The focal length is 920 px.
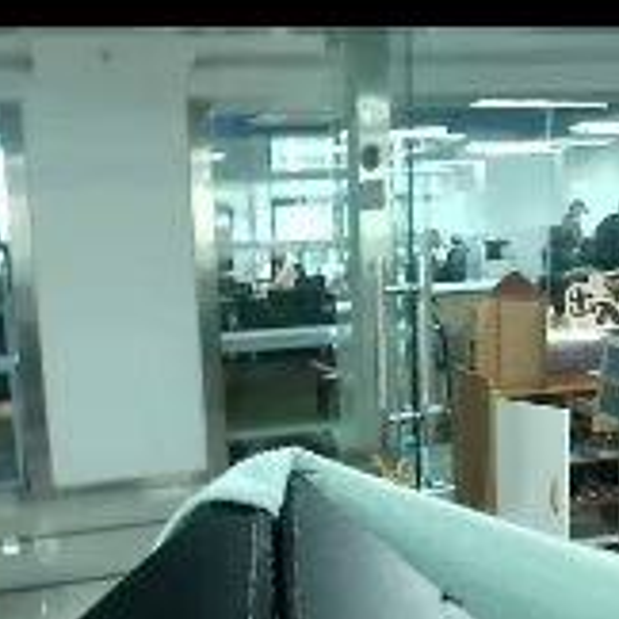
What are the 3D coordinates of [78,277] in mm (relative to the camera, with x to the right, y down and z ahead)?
(-541, -76, 2146)

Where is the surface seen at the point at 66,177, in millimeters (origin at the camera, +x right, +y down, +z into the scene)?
(-565, -307, 2147)

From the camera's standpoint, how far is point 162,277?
2.203 metres

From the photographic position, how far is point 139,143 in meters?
2.197

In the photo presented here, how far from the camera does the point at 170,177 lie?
7.263 ft

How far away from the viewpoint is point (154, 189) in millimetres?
2202

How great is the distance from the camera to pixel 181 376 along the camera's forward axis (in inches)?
87.37

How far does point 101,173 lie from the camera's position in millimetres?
2169

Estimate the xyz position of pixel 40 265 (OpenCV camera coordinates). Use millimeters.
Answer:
(-624, -102, 2123)

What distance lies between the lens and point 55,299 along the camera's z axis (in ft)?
6.990

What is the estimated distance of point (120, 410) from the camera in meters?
2.178

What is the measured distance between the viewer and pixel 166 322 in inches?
86.86
